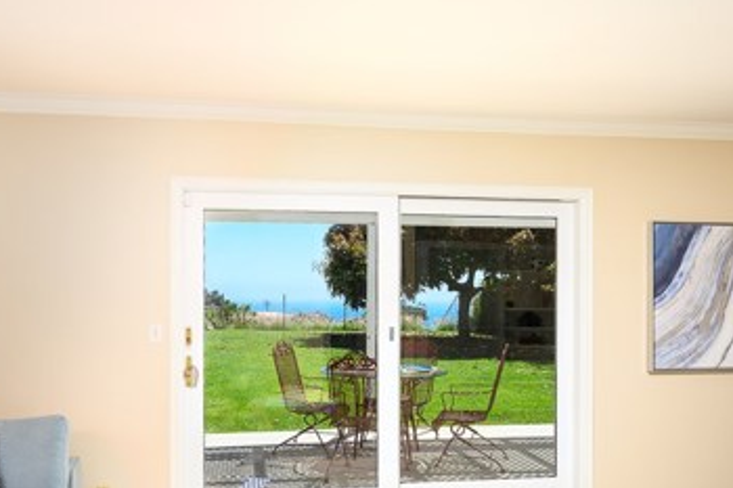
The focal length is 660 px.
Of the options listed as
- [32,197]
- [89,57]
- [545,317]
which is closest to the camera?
[89,57]

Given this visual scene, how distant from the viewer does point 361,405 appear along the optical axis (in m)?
4.10

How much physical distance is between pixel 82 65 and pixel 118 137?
630 mm

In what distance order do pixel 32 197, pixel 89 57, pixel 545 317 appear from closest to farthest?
1. pixel 89 57
2. pixel 32 197
3. pixel 545 317

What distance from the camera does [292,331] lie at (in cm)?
406

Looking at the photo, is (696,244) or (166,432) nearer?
(166,432)

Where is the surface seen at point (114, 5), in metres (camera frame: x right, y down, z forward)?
(-0.98, -0.91, 2.60)

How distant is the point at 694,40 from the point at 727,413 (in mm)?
2588

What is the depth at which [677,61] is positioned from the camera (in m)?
3.29

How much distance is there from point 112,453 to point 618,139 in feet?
12.1

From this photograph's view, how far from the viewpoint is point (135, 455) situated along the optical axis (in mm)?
3666

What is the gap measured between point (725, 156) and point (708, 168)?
0.14 metres

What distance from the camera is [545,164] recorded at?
432cm

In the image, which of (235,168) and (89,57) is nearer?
(89,57)

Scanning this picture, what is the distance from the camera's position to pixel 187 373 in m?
3.81

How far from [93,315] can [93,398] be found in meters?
0.48

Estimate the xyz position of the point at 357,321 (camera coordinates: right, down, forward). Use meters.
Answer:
(-0.06, 0.49, 4.11)

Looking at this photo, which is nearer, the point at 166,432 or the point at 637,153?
the point at 166,432

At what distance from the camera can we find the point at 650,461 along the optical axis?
168 inches

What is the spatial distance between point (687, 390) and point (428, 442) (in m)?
1.73

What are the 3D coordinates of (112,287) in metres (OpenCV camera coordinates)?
(-1.47, 0.26, 3.74)

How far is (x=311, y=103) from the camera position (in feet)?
12.7

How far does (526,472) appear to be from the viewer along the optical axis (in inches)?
169
